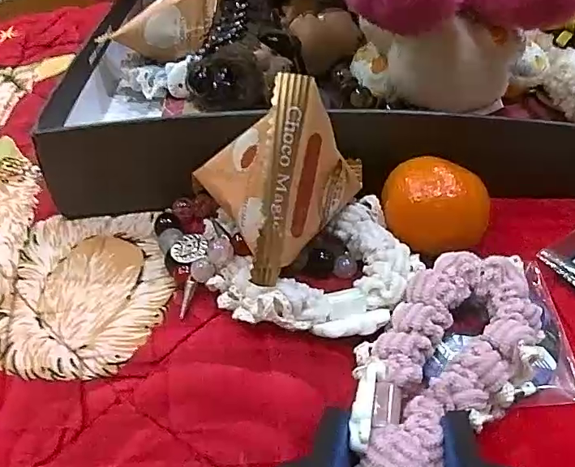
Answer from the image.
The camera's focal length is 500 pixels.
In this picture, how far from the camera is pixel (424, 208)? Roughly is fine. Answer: 16 cm.
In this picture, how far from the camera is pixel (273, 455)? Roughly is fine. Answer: 12 cm.
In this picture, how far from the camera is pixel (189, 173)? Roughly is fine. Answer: 18 cm.
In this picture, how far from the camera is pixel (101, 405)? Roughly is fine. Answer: 13 cm.
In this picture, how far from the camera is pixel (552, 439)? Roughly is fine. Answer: 12 cm.
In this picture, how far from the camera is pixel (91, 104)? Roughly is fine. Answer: 22 cm.
